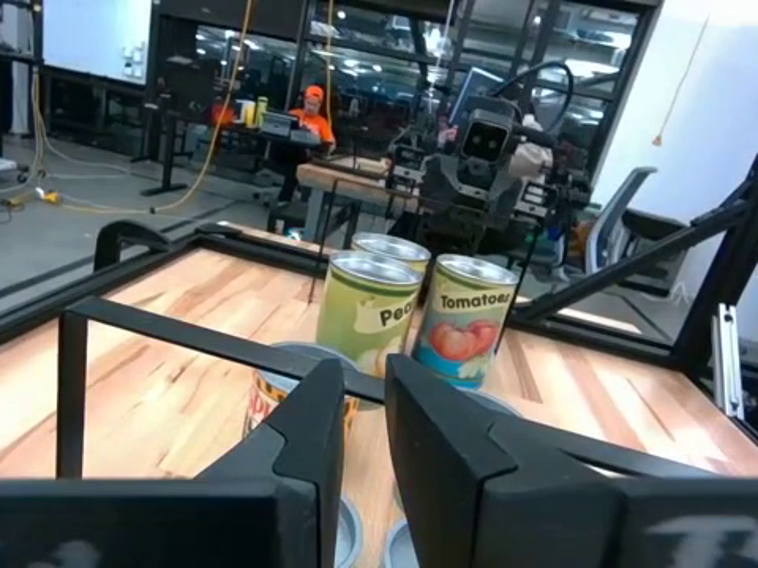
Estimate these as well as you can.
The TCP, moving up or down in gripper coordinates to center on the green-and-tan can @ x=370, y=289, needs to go 6.1 cm down.
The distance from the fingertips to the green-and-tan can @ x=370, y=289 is 23.2 cm.
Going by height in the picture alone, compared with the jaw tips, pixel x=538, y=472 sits lower.
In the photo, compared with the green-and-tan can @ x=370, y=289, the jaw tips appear lower.
